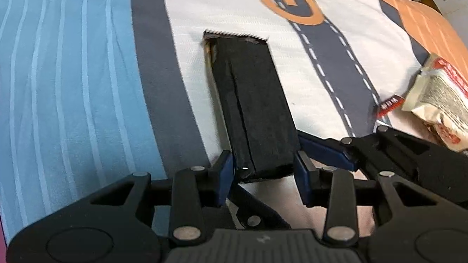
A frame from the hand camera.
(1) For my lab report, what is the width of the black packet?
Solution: 41 millimetres
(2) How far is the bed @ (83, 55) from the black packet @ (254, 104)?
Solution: 143 millimetres
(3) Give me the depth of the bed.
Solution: 173 millimetres
